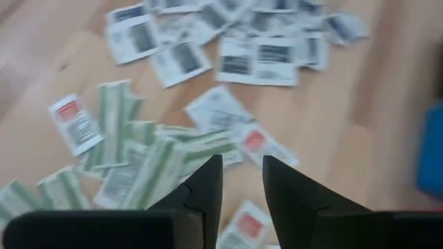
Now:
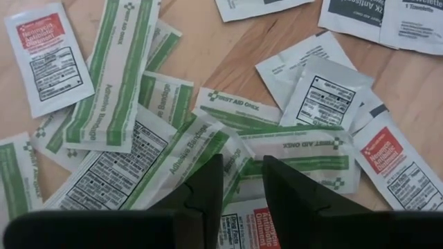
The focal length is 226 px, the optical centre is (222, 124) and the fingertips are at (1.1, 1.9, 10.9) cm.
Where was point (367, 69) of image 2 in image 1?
[244, 100]
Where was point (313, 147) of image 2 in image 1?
[217, 143]
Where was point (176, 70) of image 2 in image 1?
[142, 117]
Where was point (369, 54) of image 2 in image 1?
[244, 91]
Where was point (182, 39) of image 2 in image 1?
[143, 101]
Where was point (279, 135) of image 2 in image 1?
[200, 139]
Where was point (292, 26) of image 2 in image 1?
[202, 83]
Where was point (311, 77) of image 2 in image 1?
[213, 110]
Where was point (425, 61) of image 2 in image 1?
[275, 89]
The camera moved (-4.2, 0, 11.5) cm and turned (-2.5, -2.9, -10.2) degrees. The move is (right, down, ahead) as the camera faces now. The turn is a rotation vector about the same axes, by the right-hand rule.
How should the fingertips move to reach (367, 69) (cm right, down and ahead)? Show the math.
Match in image 1: (244, 100)
Lens distortion: small
Without the rotation = (244, 100) rotated by (2.5, 2.9, 10.2) degrees = (261, 95)
Parallax in x = 261 - 367 = -106 px
Pixels from centre = 261 - 222 = 39 px
Depth = (focal length × move right - pixels from centre × move ahead) / parallax = (226 × (-4.2) - 39 × 11.5) / (-106) = (-949.2 - 448.5) / (-106) = -1397.7 / (-106) = 13.2 cm
Right of the camera ≈ 8.6 cm
Down from the camera ≈ -3.3 cm
From the fingertips = (right, down, depth) - fingertips = (8.6, -3.3, 13.2) - (1.1, 1.9, 10.9) = (7.5, -5.2, 2.3) cm
If I closed now, would that point be between the fingertips? no
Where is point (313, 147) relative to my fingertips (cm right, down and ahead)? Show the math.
Match in image 1: (217, 143)
Lens distortion: small
Without the rotation = (217, 143) rotated by (2.5, 2.9, 10.2) degrees = (226, 133)
Parallax in x = 226 - 313 = -87 px
Pixels from centre = 226 - 222 = 4 px
Depth = (focal length × move right - pixels from centre × move ahead) / parallax = (226 × (-4.2) - 4 × 11.5) / (-87) = (-949.2 - 46) / (-87) = -995.2 / (-87) = 11.4 cm
Right of the camera = (x - centre x) × depth / focal length = (313 - 222) × 11.4 / 226 = 4.6 cm
Down from the camera = (y - centre y) × depth / focal length = (147 - 124) × 11.4 / 226 = 1.2 cm
From the fingertips = (right, down, depth) - fingertips = (4.6, 1.2, 11.4) - (1.1, 1.9, 10.9) = (3.5, -0.7, 0.5) cm
If I closed now, would that point be between the fingertips? maybe
